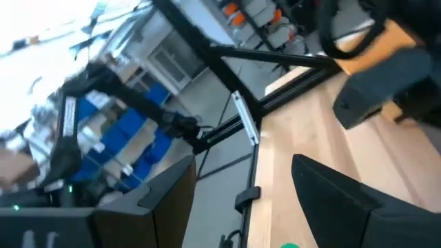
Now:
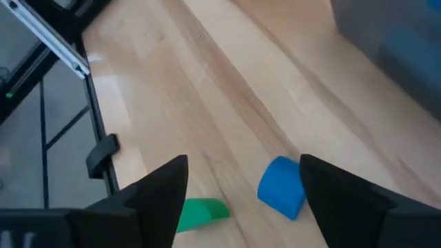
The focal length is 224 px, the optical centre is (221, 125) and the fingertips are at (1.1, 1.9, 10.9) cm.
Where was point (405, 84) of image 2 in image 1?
out of view
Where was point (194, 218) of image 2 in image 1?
out of view
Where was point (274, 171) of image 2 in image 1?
out of view
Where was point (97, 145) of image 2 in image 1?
[246, 190]
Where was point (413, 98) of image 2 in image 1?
out of view
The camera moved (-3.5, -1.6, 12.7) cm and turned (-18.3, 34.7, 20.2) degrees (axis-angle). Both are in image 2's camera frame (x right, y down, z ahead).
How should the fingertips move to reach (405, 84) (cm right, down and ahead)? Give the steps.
In image 1: out of view, so can't triangulate
Depth by eye ≈ 14.3 cm
Right of the camera ≈ 11.9 cm
Down from the camera ≈ -2.6 cm
Offset = (right, down, depth) - fingertips = (11.9, -2.6, 14.3) - (1.1, 1.9, 10.9) = (10.8, -4.5, 3.4) cm
Between the fingers? no
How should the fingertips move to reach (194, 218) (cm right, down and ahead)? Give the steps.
In image 1: out of view, so can't triangulate
Depth by eye ≈ 16.3 cm
Right of the camera = (x - centre x) · depth / focal length = (194 - 221) · 16.3 / 224 = -2.0 cm
Down from the camera = (y - centre y) · depth / focal length = (218 - 125) · 16.3 / 224 = 6.8 cm
Offset = (right, down, depth) - fingertips = (-2.0, 6.8, 16.3) - (1.1, 1.9, 10.9) = (-3.1, 4.9, 5.4) cm
Between the fingers? no
